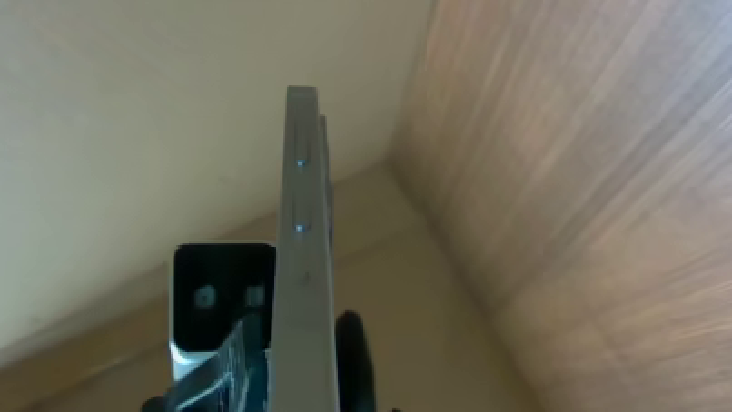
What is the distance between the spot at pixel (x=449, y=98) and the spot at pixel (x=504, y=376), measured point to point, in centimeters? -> Roughly 39.1 cm.
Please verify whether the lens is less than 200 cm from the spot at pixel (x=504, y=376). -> Yes.
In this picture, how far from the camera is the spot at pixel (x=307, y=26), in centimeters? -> Roughly 53.3 cm.
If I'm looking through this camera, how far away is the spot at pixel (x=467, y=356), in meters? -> Roughly 0.823 m.
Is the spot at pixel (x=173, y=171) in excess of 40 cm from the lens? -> Yes.
